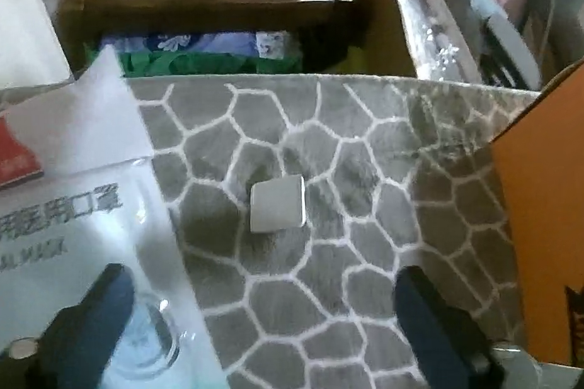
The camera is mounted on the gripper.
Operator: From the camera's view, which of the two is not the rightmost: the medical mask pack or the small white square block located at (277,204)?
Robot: The medical mask pack
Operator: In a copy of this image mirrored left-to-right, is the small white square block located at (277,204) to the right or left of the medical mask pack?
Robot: Left
